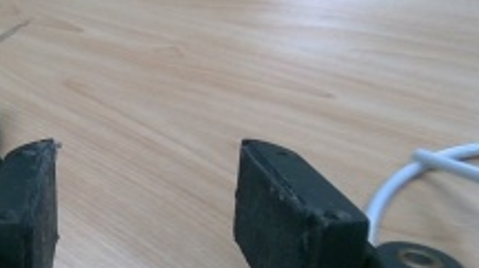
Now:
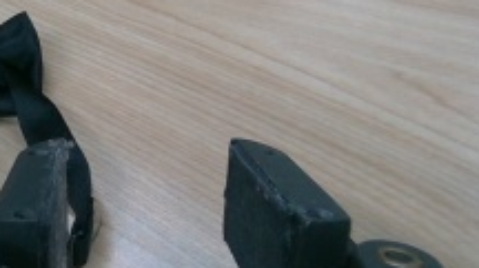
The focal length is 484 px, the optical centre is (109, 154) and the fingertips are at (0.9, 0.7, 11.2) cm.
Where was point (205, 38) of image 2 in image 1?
[114, 116]
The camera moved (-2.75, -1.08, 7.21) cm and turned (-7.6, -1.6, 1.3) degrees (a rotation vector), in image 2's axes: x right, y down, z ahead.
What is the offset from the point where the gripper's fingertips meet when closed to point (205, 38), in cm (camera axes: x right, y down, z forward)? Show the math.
In image 1: (114, 116)
Lens distortion: small
With the camera's turn undone = (114, 116) rotated by (7.6, 1.6, -1.3) degrees = (126, 50)
Disparity in x = 126 - 205 = -79 px
Pixels from centre = 126 - 109 = 17 px
Depth = (focal length × move right - pixels from centre × move ahead) / disparity = (484 × (-2.75) - 17 × 7.21) / (-79) = (-1331 - 122.57) / (-79) = -1453.57 / (-79) = 18.4 cm
Right of the camera = (x - centre x) × depth / focal length = (205 - 109) × 18.4 / 484 = 3.6 cm
Down from the camera = (y - centre y) × depth / focal length = (38 - 154) × 18.4 / 484 = -4.4 cm
Offset = (right, down, depth) - fingertips = (3.6, -4.4, 18.4) - (0.9, 0.7, 11.2) = (2.7, -5.1, 7.2) cm
Between the fingers? no
